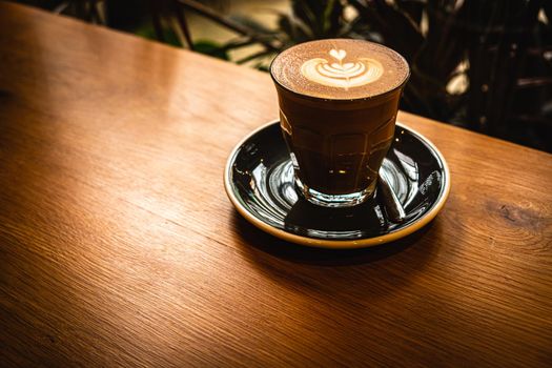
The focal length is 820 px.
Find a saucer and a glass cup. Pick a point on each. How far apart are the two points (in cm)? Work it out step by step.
Saucer: pixel (327, 224), depth ≈ 49.3 cm
Glass cup: pixel (338, 115), depth ≈ 47.0 cm
Difference across the image ≈ 6.4 cm
Depth difference = 49.3 - 47.0 = 2.3 cm
Distance = √(difference across the image² + depth difference²) = √(6.4² + 2.3²) = 6.8 cm
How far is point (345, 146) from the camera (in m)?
0.494
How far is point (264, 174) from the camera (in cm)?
54.4
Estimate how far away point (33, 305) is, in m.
0.457
